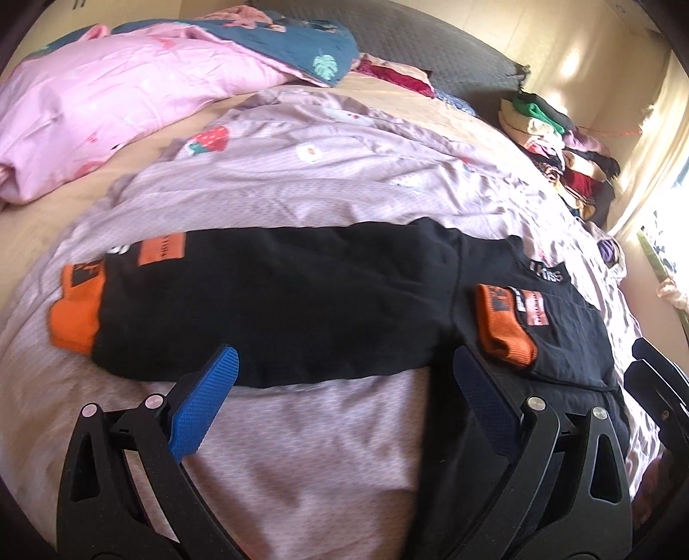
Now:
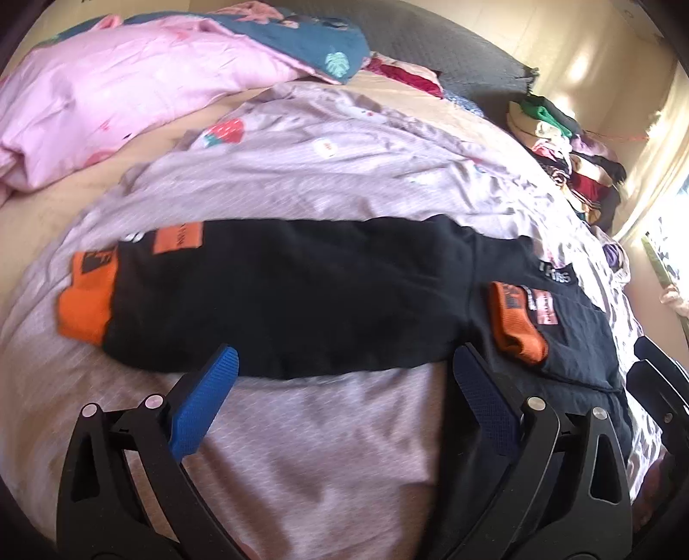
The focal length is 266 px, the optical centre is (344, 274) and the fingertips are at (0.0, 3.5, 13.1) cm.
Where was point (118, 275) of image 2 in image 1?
[105, 287]
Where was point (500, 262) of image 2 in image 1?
[487, 263]
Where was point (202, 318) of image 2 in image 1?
[184, 329]
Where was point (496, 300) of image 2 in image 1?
[482, 302]
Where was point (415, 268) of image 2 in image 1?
[396, 273]
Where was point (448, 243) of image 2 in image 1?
[432, 246]
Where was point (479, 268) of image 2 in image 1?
[464, 270]
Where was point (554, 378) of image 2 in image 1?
[545, 380]
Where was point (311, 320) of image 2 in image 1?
[290, 329]
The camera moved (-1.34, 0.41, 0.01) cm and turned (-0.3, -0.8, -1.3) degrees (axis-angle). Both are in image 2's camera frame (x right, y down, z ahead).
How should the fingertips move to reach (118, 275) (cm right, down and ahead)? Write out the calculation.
In image 1: (105, 287)
Lens distortion: too large to triangulate
Estimated depth: about 14.4 cm
Right of the camera: about -16.7 cm
Down from the camera: about 0.1 cm
Offset = (right, down, depth) - fingertips = (-16.7, 0.1, 14.4) - (0.0, 3.5, 13.1) = (-16.7, -3.4, 1.3) cm
Between the fingers? no
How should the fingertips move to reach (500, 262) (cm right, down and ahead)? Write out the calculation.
In image 1: (487, 263)
Lens distortion: too large to triangulate
Estimated depth: about 27.8 cm
Right of the camera: about 18.6 cm
Down from the camera: about -1.5 cm
Offset = (right, down, depth) - fingertips = (18.6, -1.5, 27.8) - (0.0, 3.5, 13.1) = (18.6, -5.0, 14.7) cm
Between the fingers? no
